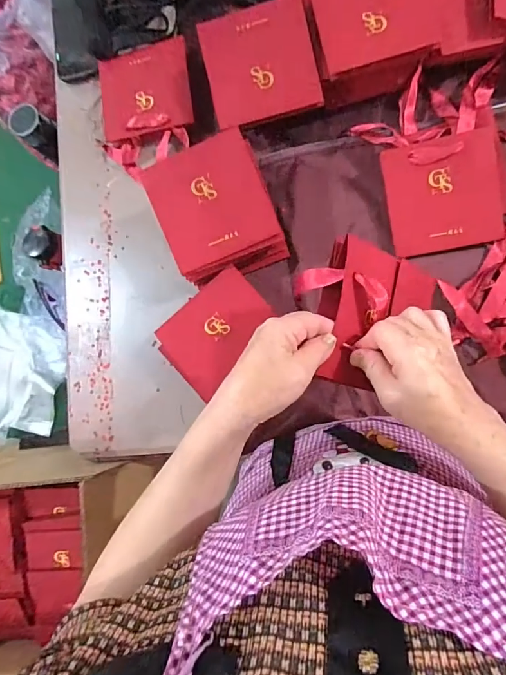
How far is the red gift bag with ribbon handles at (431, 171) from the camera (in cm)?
53.0
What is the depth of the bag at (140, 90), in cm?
60.3
